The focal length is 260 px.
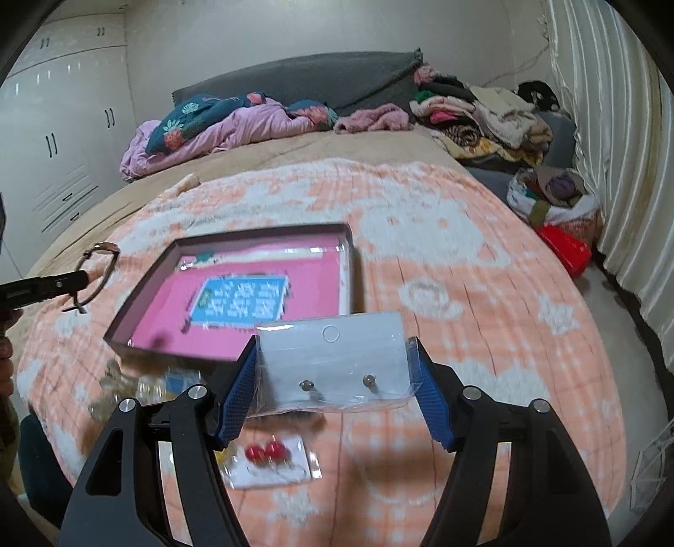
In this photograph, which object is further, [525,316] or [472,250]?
[472,250]

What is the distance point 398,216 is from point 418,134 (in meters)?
0.998

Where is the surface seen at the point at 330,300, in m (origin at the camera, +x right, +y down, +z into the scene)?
(-0.005, 0.027, 0.299)

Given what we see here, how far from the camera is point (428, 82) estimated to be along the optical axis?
51.85 inches

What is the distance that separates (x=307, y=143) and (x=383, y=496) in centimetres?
123.4

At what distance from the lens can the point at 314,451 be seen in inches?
6.78

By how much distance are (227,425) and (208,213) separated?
0.576 metres

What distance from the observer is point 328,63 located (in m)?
1.479

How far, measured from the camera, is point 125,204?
84.9 cm

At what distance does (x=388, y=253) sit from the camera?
362mm

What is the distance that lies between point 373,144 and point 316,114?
588mm

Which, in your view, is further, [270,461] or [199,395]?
[270,461]

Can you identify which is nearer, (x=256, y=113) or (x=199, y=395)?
(x=199, y=395)

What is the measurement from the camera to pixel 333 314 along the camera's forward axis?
28.2 cm

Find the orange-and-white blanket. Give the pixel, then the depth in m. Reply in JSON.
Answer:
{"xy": [464, 295], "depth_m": 0.282}

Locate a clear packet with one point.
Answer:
[333, 358]

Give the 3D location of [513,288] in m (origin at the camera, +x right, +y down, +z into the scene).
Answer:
(0.227, 0.015, 0.273)

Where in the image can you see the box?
(169,351)

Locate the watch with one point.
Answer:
[103,245]

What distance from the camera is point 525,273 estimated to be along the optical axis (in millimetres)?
287

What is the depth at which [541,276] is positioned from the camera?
0.275 meters
